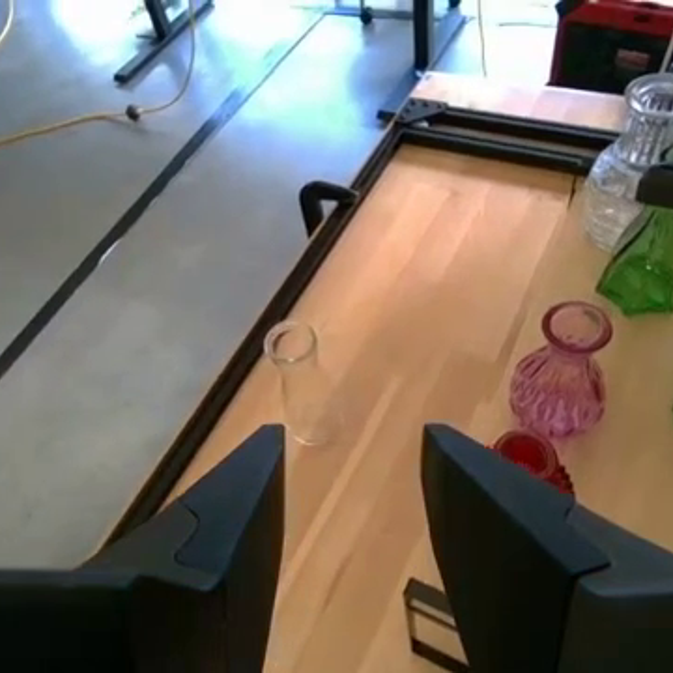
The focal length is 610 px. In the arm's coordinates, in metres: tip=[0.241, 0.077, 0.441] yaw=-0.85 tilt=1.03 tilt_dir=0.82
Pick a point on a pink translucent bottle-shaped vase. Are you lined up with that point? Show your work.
Pink translucent bottle-shaped vase: pixel (558, 384)
Where the gripper would land, going straight down: below the picture
Offset right in the picture ~ 0.117 m
Offset up in the picture ~ 0.161 m
Picture right, in the arm's axes = (cos(yaw), sin(yaw)) = (cos(-0.85), sin(-0.85)) = (0.660, -0.751)
Picture up, in the arm's axes = (-sin(yaw), cos(yaw)) = (0.751, 0.660)
Move = offset right * picture right + offset up * picture up = 0.117 * (0.660, -0.751) + 0.161 * (0.751, 0.660) = (0.198, 0.018) m
New position = tip + move = (0.241, 0.077) + (0.198, 0.018) = (0.439, 0.095) m
Distance to move = sqrt(0.198**2 + 0.018**2) = 0.199 m
Lined up (within 0.02 m)? 0.199 >= 0.02, so no
